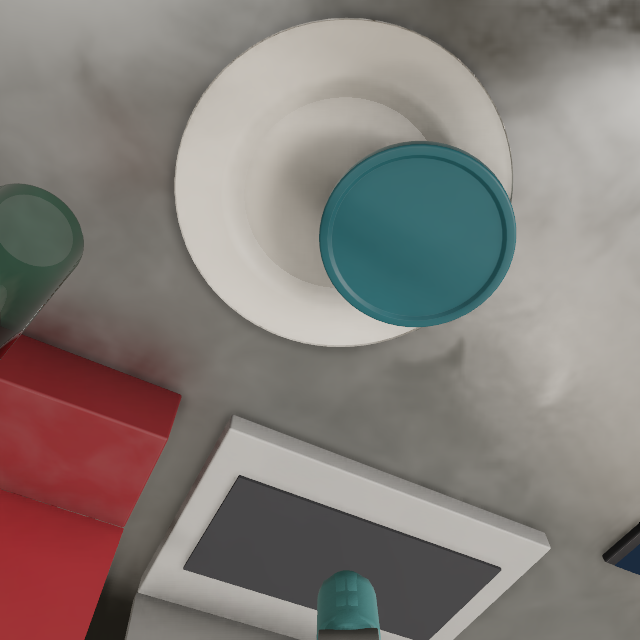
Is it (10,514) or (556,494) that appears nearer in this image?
(10,514)

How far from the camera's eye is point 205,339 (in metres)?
0.415

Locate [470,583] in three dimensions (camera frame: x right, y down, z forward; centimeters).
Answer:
(13.4, 23.5, 52.3)

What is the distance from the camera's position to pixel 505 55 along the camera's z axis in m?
0.321

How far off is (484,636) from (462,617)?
72 millimetres

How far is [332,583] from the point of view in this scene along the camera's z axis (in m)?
0.212

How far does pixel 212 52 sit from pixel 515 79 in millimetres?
169

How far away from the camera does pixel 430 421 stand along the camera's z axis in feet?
1.490

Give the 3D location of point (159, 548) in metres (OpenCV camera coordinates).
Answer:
(-0.141, 0.201, 0.514)

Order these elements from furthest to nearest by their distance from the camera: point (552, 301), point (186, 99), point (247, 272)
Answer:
point (552, 301), point (247, 272), point (186, 99)

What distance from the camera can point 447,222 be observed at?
307 mm

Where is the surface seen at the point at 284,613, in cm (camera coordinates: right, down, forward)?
(-3.3, 27.6, 55.0)

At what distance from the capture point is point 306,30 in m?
0.301

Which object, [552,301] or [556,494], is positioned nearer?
[552,301]

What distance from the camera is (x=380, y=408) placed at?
0.447 metres

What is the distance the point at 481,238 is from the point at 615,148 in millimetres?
114

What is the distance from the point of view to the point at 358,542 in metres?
0.494

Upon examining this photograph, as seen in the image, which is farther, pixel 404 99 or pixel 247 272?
pixel 247 272

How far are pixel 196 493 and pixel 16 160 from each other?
10.83 inches

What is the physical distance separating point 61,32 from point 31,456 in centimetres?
27.1

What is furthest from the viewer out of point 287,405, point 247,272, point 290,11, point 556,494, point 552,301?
point 556,494

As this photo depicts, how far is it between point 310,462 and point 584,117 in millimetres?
300

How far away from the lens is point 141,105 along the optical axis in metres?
0.334
